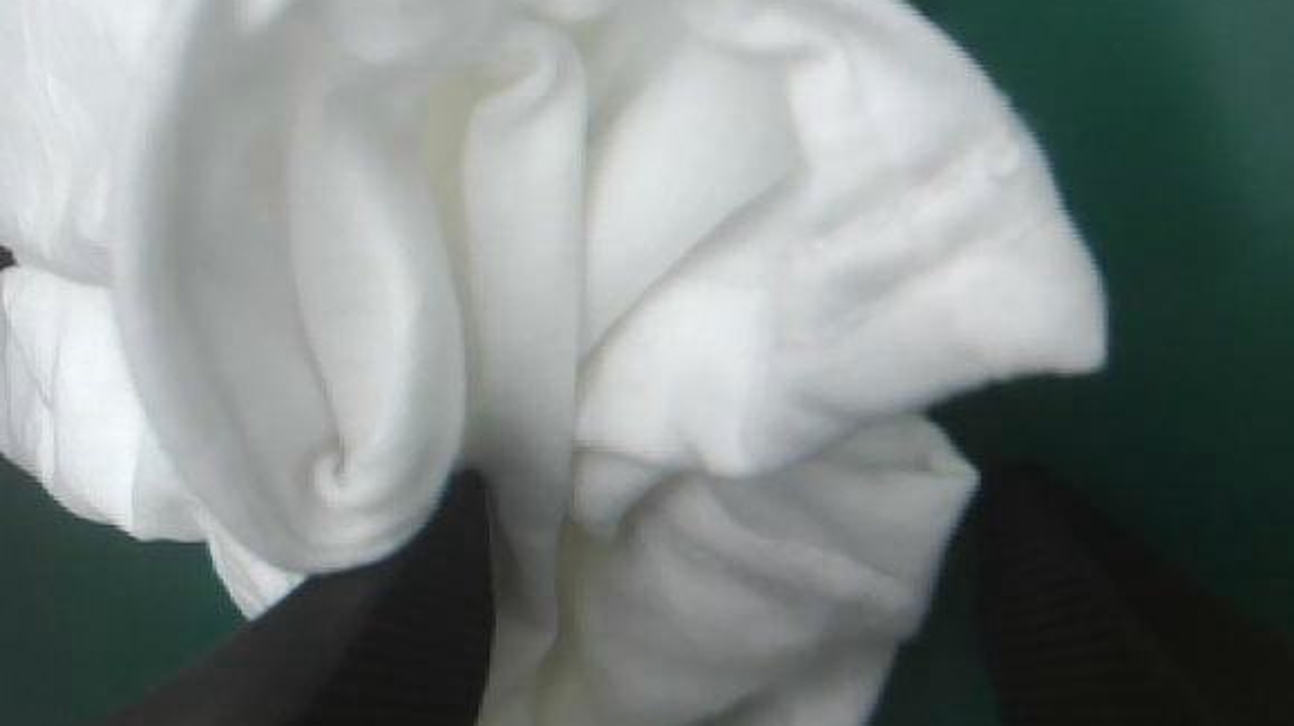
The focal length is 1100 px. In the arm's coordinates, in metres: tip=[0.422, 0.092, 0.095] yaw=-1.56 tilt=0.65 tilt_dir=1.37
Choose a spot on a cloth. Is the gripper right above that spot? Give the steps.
Cloth: at (544, 159)
Spot straight below the gripper: (724, 548)
Error right in the picture ≈ -0.008 m
Error up in the picture ≈ 0.045 m
Picture right, in the arm's axes = (cos(yaw), sin(yaw)) = (cos(-1.56), sin(-1.56)) = (0.011, -1.000)
Picture up, in the arm's axes = (-sin(yaw), cos(yaw)) = (1.000, 0.011)
Move = error right · picture right + error up · picture up = -0.008 · (0.011, -1.000) + 0.045 · (1.000, 0.011) = (0.045, 0.008) m
New position = tip + move = (0.422, 0.092) + (0.045, 0.008) = (0.467, 0.100) m
Distance to move = √(0.045² + 0.008²) = 0.046 m
Lined up (within 0.02 m)? 0.046 ≥ 0.02, so no
